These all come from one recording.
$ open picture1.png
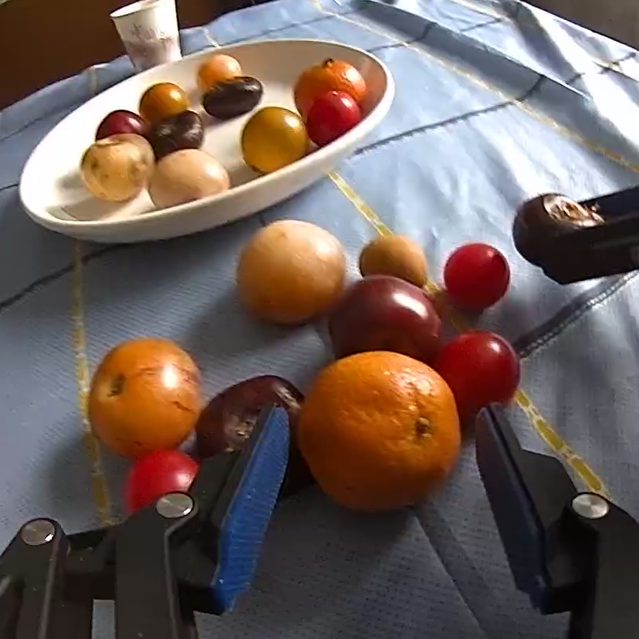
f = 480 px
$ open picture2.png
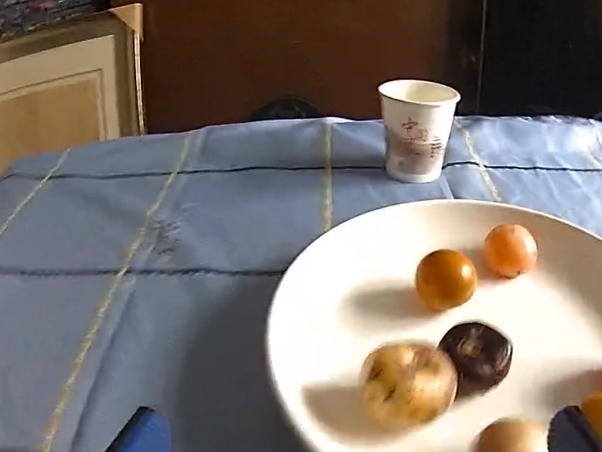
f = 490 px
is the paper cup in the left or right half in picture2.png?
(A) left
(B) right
B
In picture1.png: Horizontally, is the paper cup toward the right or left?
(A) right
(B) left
B
